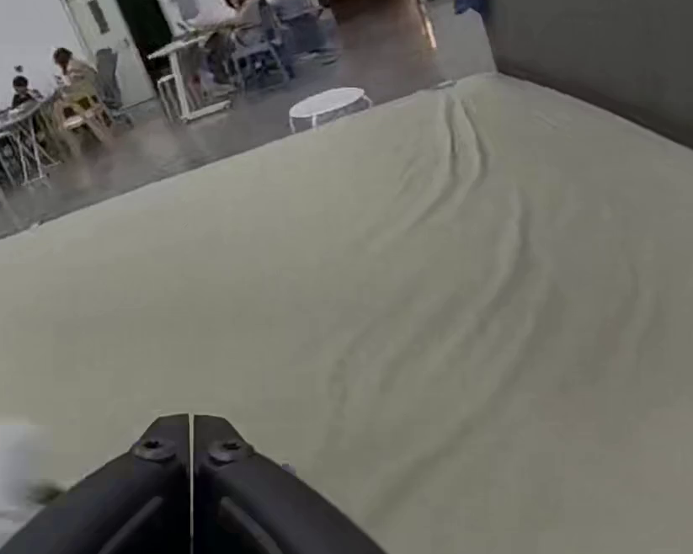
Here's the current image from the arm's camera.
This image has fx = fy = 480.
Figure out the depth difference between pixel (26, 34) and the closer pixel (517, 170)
About 173.0 inches.
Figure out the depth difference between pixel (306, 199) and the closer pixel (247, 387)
About 16.3 inches.
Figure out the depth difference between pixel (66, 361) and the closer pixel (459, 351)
About 5.6 inches.
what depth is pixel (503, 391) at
It's 20.2 inches away.
